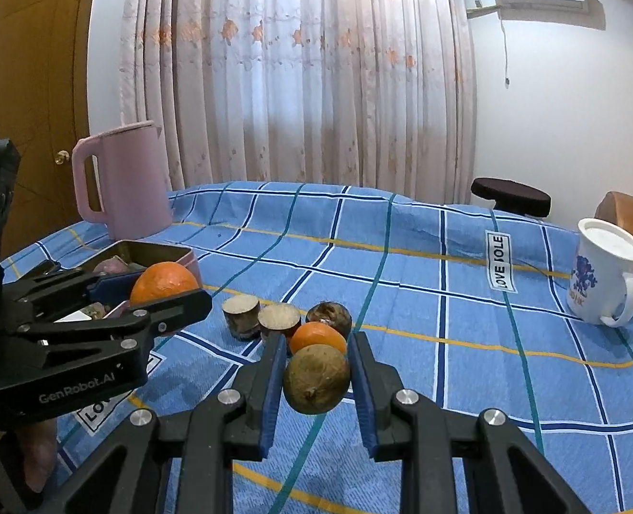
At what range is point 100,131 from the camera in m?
0.83

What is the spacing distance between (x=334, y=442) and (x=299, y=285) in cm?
18.6

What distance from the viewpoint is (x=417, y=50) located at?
1.49 metres

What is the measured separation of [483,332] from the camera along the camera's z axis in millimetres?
231

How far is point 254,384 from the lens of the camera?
82 millimetres

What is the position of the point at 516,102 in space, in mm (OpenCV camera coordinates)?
(1614, -1257, 1716)

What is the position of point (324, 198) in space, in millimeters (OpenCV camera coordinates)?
(13, -91, 450)

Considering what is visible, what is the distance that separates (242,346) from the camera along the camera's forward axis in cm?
23.3

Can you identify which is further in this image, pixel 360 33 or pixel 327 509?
pixel 360 33

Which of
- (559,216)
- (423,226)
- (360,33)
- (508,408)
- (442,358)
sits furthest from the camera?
(559,216)

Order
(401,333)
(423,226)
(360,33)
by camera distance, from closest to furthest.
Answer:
(401,333) < (423,226) < (360,33)

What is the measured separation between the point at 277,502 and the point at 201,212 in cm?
51.1

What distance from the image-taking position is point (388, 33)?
131.2cm

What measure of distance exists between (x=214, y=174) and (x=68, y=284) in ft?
3.64

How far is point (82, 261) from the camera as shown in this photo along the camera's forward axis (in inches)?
15.31

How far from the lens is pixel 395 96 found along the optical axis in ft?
4.98

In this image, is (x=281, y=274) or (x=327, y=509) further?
(x=281, y=274)

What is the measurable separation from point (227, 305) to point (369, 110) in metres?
1.49

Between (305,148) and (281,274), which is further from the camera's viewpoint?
(305,148)

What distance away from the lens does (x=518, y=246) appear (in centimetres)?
32.0

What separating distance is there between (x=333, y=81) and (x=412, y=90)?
63.4 centimetres

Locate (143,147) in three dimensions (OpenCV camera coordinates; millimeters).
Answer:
(-309, -199, 436)

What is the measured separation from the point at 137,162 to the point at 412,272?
48.2cm
